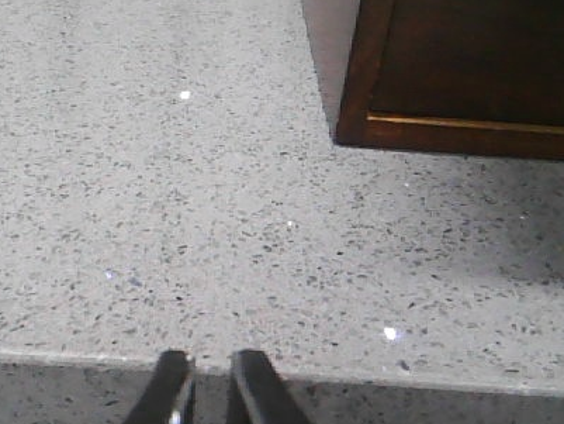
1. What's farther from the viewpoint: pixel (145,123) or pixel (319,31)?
Pixel (319,31)
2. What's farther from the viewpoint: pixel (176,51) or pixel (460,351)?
Pixel (176,51)
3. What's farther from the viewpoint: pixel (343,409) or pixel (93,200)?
Pixel (93,200)
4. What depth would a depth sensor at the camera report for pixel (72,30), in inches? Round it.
Roughly 14 inches
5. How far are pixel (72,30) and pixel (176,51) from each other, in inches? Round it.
Roughly 2 inches
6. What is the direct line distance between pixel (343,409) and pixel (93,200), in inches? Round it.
Roughly 4 inches
